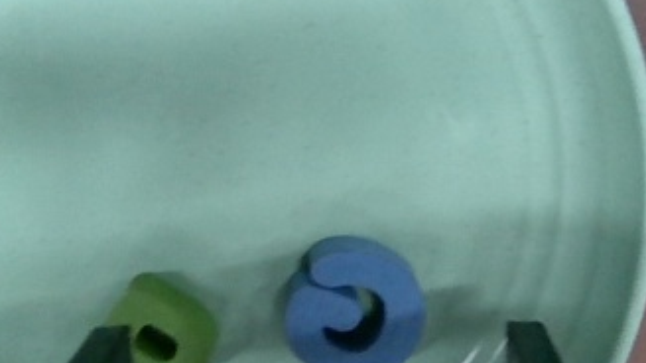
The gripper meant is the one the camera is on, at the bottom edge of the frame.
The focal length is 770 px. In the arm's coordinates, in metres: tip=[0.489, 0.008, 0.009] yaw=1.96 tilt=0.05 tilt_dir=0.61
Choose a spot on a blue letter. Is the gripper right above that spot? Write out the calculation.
Blue letter: at (355, 312)
Spot straight below the gripper: (319, 338)
Gap right in the picture ≈ 0.008 m
Gap up in the picture ≈ 0.006 m
Picture right, in the arm's axes = (cos(yaw), sin(yaw)) = (cos(1.96), sin(1.96)) = (-0.379, 0.925)
Picture up, in the arm's axes = (-sin(yaw), cos(yaw)) = (-0.925, -0.379)
Move = gap right × picture right + gap up × picture up = 0.008 × (-0.379, 0.925) + 0.006 × (-0.925, -0.379) = (-0.009, 0.005) m
Goal = tip + move = (0.489, 0.008) + (-0.009, 0.005) = (0.480, 0.013) m
Distance to move = √((-0.009)² + 0.005²) = 0.010 m
Lined up (within 0.02 m)? 0.010 < 0.02, so yes
